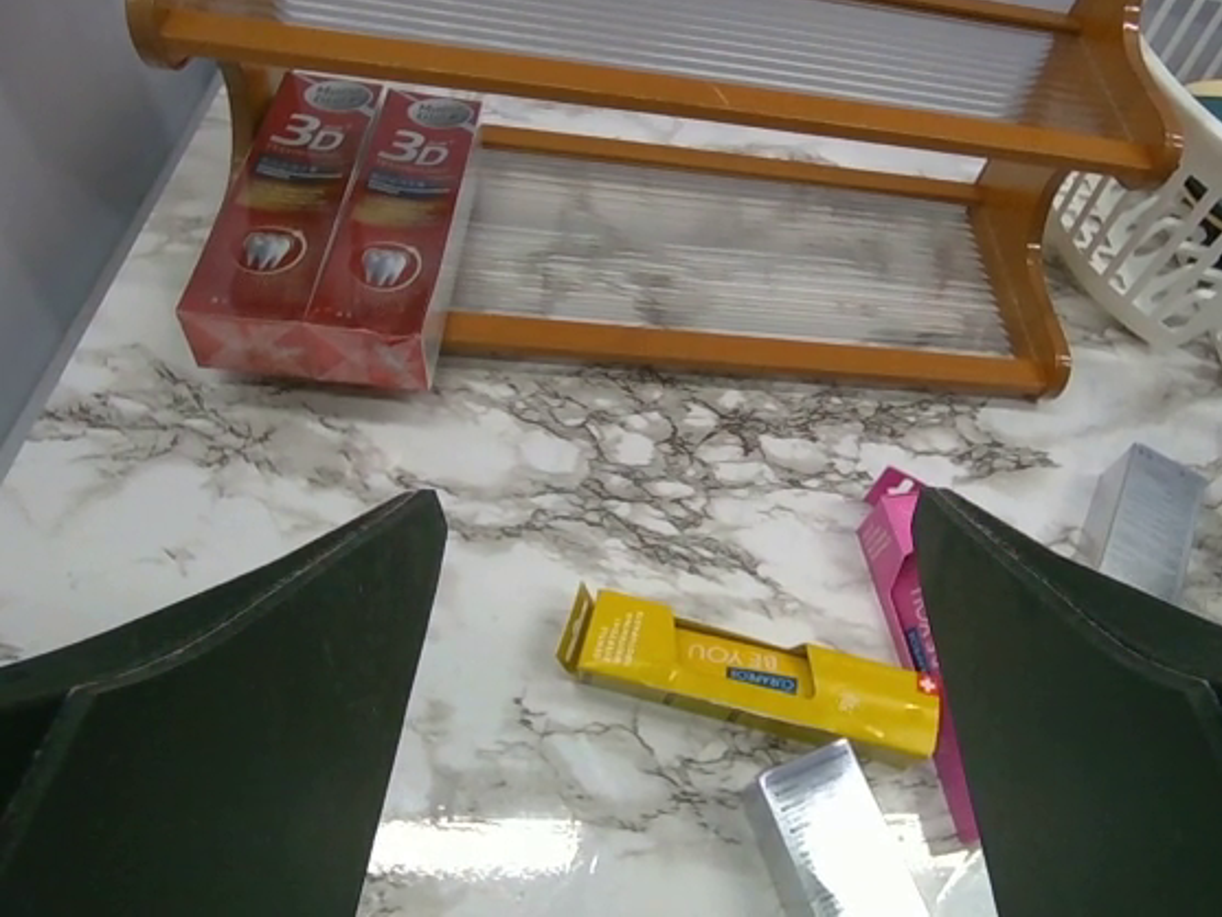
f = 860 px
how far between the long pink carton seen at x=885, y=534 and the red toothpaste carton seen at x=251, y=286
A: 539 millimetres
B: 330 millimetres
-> B
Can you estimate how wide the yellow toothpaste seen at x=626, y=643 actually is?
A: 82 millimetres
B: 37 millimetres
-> B
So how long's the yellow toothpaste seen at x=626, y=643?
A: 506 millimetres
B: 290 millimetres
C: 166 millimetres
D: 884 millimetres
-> C
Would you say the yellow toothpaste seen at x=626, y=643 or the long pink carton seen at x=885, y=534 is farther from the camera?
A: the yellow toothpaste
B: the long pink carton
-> B
